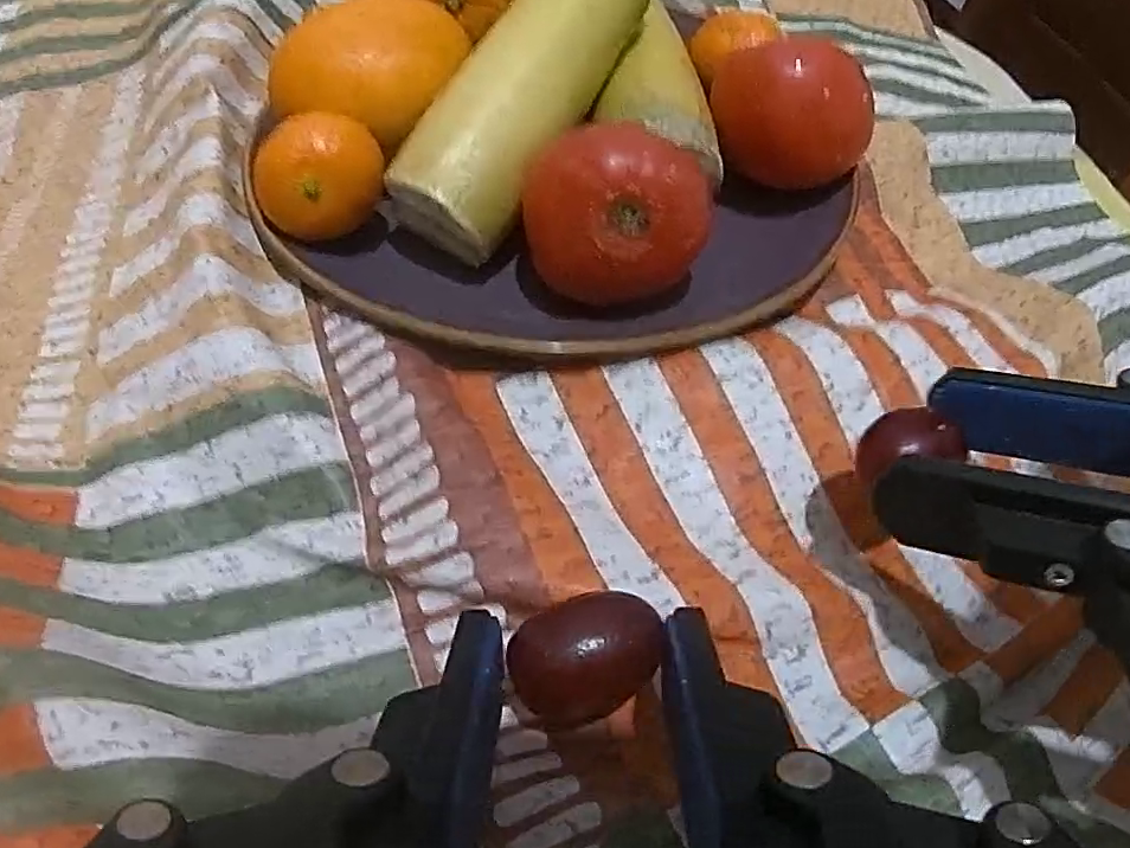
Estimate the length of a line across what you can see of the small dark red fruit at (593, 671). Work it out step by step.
Physical size: about 2.2 cm
Opposite edges: (565, 600), (611, 715)
Size in pixels = sqrt((611 - 565)^2 + (715 - 600)^2) = 124 px
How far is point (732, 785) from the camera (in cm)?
7.9
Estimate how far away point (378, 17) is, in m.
0.181
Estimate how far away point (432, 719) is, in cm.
9.1
